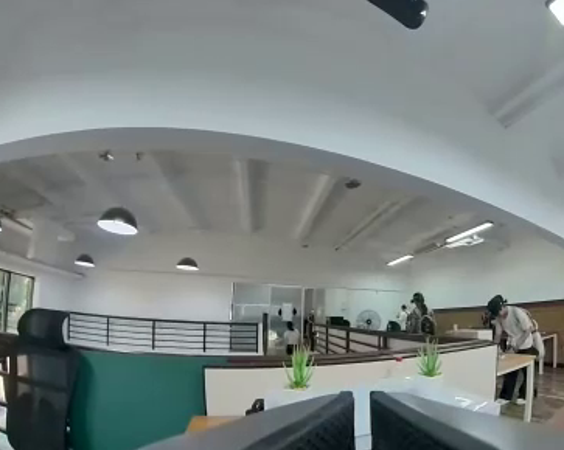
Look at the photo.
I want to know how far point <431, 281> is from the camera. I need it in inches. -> About 176.1 inches from the camera.
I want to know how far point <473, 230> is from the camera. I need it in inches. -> About 129.5 inches from the camera.
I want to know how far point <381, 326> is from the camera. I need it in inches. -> About 161.7 inches from the camera.
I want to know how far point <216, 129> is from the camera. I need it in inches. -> About 49.7 inches from the camera.
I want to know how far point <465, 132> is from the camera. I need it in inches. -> About 64.6 inches from the camera.
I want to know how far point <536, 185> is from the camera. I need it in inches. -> About 65.9 inches from the camera.
